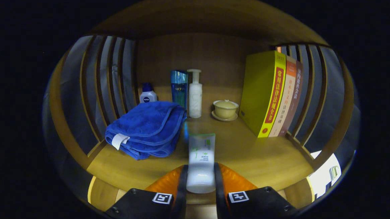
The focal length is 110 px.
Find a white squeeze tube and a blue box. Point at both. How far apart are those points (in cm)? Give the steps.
White squeeze tube: pixel (200, 157), depth ≈ 13.4 cm
Blue box: pixel (179, 85), depth ≈ 30.3 cm
Difference across the image ≈ 18.5 cm
Depth difference = 30.3 - 13.4 = 16.9 cm
Total distance = √(difference across the image² + depth difference²) = √(18.5² + 16.9²) = 25.1 cm
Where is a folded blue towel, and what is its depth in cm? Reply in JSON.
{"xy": [148, 127], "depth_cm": 20.3}
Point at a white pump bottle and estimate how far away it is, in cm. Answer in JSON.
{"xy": [195, 94], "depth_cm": 34.5}
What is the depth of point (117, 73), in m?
0.226
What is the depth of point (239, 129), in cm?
32.8
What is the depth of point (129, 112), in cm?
24.4
